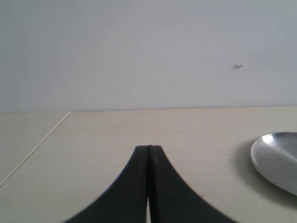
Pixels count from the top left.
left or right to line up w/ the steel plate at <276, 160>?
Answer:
right
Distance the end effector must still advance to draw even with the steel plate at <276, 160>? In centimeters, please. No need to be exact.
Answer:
27
